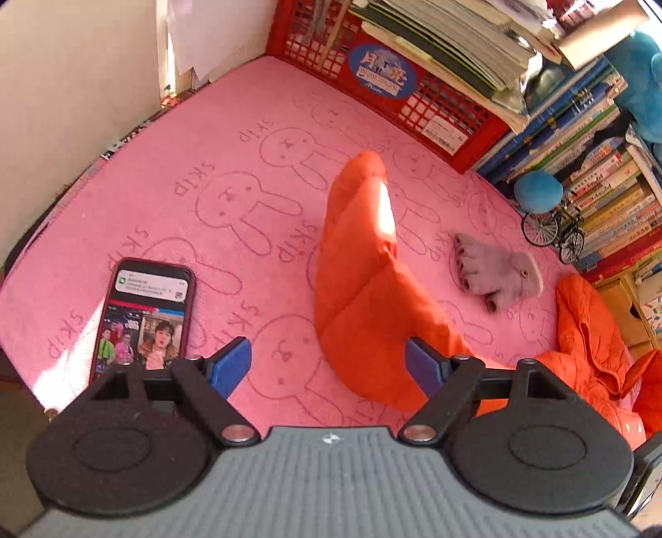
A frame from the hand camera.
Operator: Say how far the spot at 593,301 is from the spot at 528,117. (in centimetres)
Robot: 37.2 centimeters
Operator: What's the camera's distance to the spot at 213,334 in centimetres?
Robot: 23.2 centimeters
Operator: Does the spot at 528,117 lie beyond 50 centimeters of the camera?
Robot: Nope
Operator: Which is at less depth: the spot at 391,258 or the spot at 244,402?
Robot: The spot at 391,258
